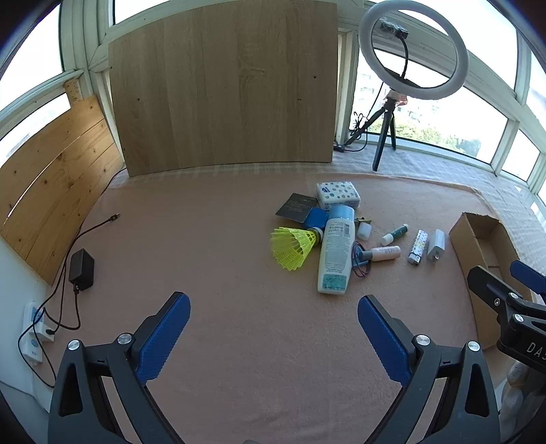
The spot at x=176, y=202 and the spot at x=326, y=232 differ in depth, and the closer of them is the spot at x=326, y=232.
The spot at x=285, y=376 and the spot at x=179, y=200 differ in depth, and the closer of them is the spot at x=285, y=376.
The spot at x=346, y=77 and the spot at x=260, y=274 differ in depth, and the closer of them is the spot at x=260, y=274.
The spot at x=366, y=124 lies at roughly 472 millimetres from the camera.
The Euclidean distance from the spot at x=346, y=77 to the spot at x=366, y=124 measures 140 millimetres.
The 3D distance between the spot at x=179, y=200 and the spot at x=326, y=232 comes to 296 millimetres.
